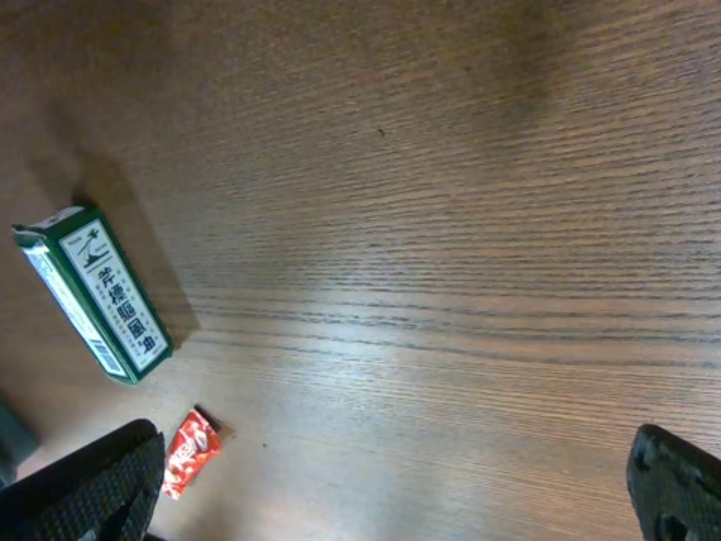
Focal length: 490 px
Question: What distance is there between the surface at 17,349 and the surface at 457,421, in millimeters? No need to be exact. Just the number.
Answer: 415

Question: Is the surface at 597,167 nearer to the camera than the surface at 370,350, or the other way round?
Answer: surface at 597,167

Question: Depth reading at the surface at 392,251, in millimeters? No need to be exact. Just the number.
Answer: 177

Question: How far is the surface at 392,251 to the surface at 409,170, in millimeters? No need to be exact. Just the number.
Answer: 33

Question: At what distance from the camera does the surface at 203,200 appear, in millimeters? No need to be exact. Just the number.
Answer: 213

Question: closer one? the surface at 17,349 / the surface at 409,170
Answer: surface at 409,170

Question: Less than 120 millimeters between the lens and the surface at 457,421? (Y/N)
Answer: N

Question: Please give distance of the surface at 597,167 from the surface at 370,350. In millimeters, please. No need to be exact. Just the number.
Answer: 122

